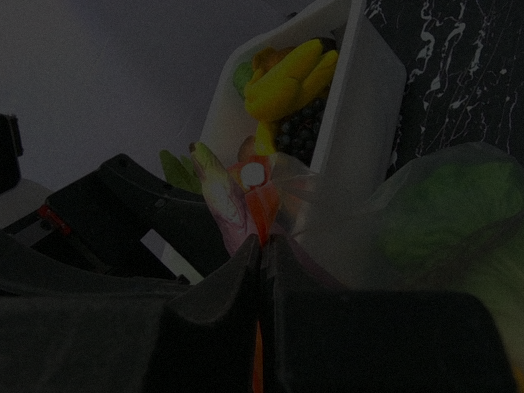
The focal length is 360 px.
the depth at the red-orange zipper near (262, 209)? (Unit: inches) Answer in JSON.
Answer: {"result_in": 5.6}
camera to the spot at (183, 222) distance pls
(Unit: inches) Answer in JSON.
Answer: {"result_in": 8.6}
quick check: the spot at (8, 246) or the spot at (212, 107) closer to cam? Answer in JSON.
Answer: {"result": "spot at (8, 246)"}
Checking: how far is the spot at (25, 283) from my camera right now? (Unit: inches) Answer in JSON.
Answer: {"result_in": 5.6}
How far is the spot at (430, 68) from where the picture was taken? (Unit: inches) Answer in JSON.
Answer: {"result_in": 17.8}
